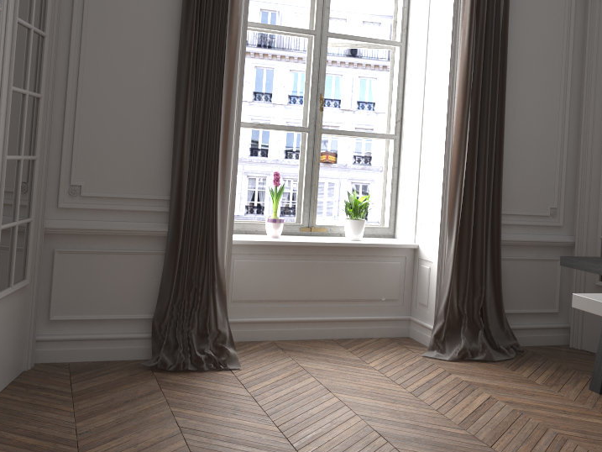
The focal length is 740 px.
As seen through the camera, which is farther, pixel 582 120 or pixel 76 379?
pixel 582 120

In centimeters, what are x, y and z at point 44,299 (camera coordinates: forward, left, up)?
(443, 148, -41)

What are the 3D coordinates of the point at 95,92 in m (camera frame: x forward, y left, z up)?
(4.39, 1.21, 0.79)

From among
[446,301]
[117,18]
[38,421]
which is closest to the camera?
[38,421]

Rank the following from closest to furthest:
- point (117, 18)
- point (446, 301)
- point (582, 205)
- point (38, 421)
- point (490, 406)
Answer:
point (38, 421), point (490, 406), point (117, 18), point (446, 301), point (582, 205)

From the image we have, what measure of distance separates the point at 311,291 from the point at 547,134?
6.92ft

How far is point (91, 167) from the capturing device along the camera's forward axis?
14.5 feet

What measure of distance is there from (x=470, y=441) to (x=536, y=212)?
7.88 feet

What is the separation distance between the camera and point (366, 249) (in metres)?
5.44

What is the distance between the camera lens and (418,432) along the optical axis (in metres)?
3.63

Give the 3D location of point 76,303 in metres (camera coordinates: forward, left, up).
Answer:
(4.48, 1.30, -0.44)

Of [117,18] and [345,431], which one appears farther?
[117,18]

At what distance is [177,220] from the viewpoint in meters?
4.50

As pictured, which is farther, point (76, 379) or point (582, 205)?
point (582, 205)

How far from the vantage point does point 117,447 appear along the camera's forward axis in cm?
328

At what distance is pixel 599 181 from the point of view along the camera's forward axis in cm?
533

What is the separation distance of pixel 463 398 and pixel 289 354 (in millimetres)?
1227

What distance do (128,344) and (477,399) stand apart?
2.06 m

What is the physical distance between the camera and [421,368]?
4754 millimetres

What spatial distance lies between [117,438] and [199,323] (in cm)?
126

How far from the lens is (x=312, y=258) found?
17.4 ft

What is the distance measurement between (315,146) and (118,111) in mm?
1636

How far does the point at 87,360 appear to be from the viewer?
178 inches
